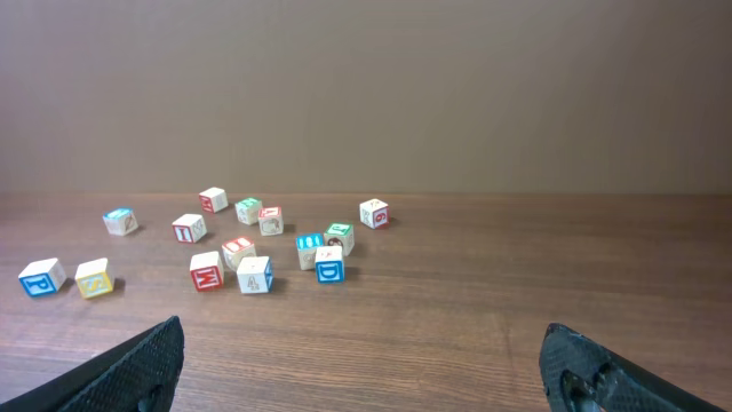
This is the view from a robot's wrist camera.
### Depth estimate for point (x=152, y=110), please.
0.636m.

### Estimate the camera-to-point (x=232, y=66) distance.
0.582m.

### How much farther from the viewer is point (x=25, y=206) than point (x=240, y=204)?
0.127m.

